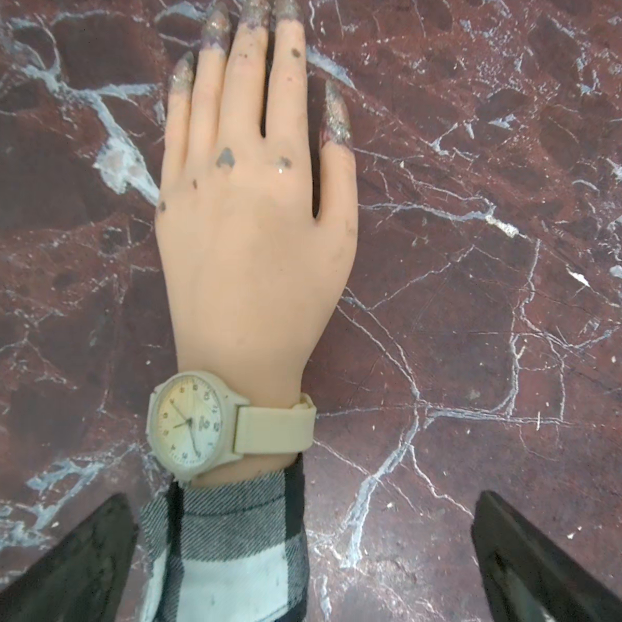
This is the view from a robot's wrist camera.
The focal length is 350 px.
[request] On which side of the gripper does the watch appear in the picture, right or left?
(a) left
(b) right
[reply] a
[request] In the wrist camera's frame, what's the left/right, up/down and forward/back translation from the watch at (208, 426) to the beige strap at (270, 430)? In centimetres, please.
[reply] right 2.0 centimetres, down 0.3 centimetres, forward 0.5 centimetres
